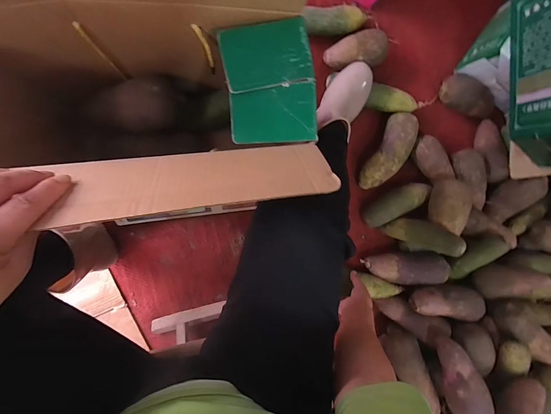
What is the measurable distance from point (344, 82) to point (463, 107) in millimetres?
332

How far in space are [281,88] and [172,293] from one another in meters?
0.550

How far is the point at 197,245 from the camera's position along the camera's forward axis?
0.660m

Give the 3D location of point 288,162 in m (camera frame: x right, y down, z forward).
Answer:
(0.013, -0.044, 0.277)

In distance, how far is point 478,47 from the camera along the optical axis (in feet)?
2.218

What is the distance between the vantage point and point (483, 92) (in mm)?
685

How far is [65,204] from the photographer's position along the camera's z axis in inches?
8.94

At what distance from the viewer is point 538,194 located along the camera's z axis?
648mm

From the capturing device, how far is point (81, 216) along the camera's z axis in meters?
0.212

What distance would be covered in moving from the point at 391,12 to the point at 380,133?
295 mm

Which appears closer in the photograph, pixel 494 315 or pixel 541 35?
pixel 541 35

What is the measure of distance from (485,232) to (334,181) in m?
0.604

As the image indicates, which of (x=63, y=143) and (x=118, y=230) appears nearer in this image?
(x=63, y=143)

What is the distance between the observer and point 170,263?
2.151 ft

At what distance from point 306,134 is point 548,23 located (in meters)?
0.550

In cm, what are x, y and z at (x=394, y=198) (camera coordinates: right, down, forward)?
(27.7, -2.0, 66.1)

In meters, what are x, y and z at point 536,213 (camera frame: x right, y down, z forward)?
(0.643, 0.015, 0.700)

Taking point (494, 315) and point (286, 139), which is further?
point (494, 315)

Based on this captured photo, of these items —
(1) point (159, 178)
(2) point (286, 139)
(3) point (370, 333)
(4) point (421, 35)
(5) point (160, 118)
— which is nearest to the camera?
(1) point (159, 178)

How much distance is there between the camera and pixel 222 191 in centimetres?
23.6

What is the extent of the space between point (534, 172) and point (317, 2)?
620 millimetres

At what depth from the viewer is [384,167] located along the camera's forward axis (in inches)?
25.49

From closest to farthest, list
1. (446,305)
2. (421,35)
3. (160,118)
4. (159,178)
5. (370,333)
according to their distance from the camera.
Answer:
(159,178), (160,118), (370,333), (446,305), (421,35)
